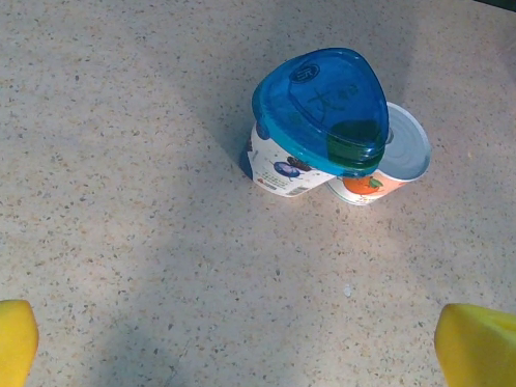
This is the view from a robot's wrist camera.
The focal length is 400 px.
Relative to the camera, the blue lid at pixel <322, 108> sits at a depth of 27cm.
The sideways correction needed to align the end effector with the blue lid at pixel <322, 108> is 6cm to the right.
